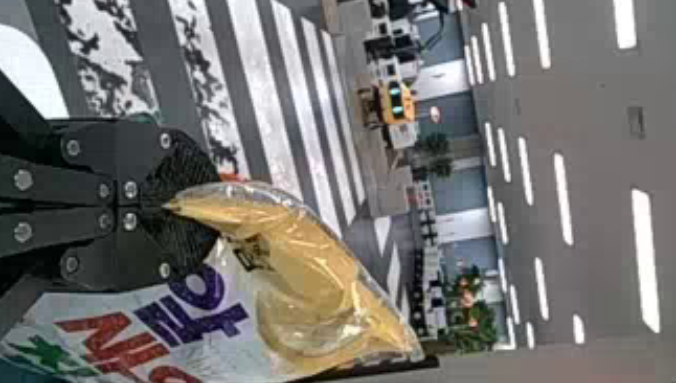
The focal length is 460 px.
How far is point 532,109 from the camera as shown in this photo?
22.523 ft

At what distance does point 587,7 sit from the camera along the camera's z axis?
413.1 centimetres

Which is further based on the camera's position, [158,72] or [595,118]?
[595,118]

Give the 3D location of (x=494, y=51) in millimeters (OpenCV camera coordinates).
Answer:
(3128, -2794, 8941)

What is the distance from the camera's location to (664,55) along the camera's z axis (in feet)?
9.682

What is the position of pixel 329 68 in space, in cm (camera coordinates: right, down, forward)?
(-9.4, -149.2, 554.6)

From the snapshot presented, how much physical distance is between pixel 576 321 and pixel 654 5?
4672 millimetres

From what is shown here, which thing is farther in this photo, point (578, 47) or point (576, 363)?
point (578, 47)

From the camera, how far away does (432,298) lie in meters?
9.659

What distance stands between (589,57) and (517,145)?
430.9 cm

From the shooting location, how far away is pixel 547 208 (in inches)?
272.05

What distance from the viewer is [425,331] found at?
9094 mm

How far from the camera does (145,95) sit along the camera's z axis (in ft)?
6.130

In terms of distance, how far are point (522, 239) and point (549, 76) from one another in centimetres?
452.2

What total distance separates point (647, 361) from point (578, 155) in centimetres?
313.3

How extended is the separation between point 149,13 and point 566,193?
542.3 cm

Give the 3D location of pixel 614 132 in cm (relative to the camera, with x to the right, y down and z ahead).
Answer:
(251.2, -53.5, 399.3)

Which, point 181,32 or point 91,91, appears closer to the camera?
point 91,91

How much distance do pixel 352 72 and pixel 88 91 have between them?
18.245ft

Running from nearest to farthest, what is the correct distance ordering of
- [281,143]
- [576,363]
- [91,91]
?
[91,91] → [576,363] → [281,143]

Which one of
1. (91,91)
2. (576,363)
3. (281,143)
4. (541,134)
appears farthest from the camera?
(541,134)

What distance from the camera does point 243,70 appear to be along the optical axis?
2.917m

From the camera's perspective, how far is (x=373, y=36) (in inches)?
337.32
